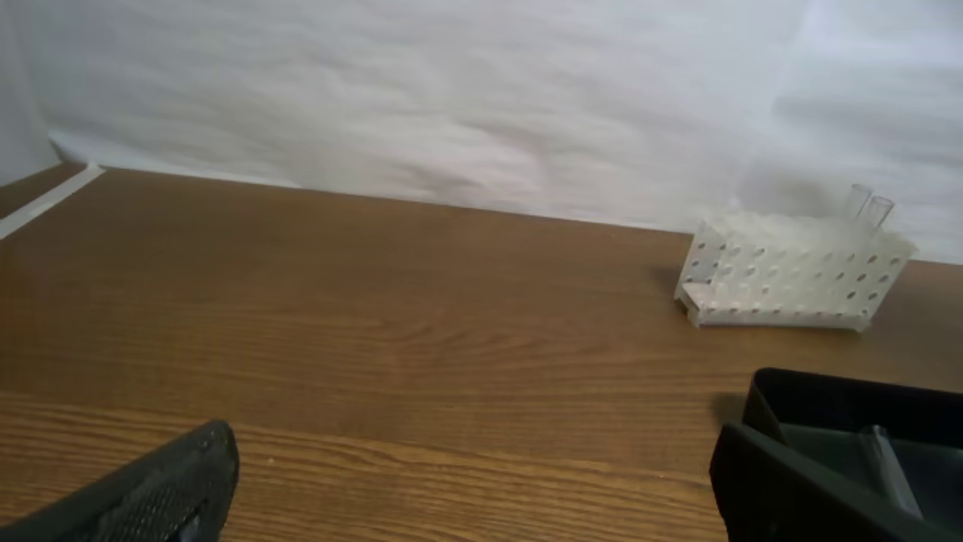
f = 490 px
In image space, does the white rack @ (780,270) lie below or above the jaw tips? above
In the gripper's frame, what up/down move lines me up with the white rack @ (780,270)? 120 millimetres down
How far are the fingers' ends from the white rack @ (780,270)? about 444 millimetres
